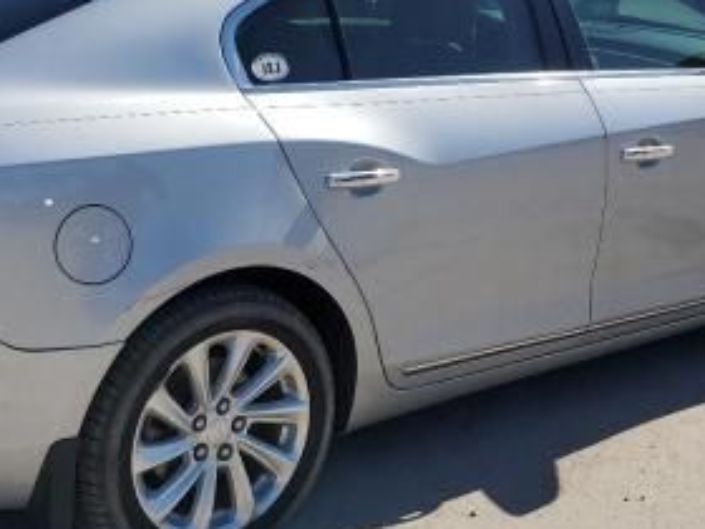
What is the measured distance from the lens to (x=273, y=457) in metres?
3.35

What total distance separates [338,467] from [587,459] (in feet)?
2.50

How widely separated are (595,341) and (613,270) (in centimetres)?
23

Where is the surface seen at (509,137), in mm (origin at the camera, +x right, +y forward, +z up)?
(436, 3668, 356)

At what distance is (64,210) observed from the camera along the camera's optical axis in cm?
277

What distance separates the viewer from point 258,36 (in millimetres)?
3282

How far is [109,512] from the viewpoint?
304 cm

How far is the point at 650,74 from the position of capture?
418 cm

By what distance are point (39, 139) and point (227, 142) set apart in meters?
0.48

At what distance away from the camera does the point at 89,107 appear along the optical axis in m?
2.90

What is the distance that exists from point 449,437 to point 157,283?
155 cm

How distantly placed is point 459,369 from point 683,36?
5.02 feet

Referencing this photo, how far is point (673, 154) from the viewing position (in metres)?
4.13

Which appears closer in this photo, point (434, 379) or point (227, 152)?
point (227, 152)

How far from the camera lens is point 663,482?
3.92 m

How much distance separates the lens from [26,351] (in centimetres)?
277

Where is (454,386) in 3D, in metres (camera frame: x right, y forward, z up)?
(0.29, 3.78, -0.35)

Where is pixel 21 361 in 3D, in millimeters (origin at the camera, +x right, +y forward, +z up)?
(-716, 2769, -210)

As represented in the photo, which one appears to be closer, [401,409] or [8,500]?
[8,500]

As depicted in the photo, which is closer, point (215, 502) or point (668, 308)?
point (215, 502)

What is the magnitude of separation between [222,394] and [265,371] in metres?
0.13
